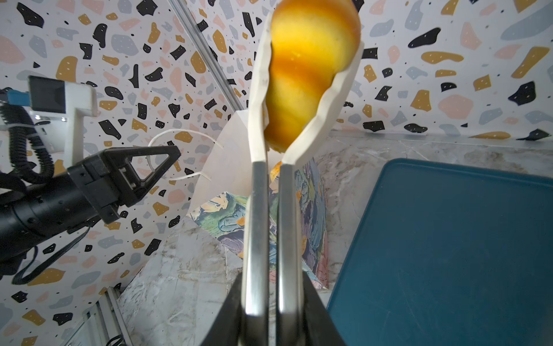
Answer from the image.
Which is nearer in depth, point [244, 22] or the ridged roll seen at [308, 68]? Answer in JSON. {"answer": "ridged roll seen at [308, 68]"}
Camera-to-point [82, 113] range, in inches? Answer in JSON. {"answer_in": 8.5}
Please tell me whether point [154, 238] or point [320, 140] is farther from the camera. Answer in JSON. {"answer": "point [154, 238]"}
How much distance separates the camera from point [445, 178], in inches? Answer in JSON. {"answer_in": 15.3}
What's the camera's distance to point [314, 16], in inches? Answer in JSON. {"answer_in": 3.4}
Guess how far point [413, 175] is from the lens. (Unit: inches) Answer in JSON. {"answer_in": 16.5}
